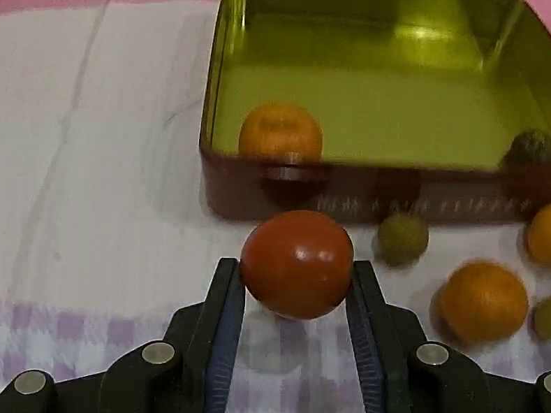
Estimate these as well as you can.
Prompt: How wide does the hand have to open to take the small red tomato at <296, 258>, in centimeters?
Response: That'd be about 2.9 centimeters.

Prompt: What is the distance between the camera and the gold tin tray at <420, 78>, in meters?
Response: About 0.290 meters from the camera.

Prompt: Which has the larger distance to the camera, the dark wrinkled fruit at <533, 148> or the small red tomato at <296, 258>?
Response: Farther: the dark wrinkled fruit

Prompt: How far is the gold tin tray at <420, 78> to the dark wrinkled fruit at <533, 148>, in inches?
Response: 3.7 inches

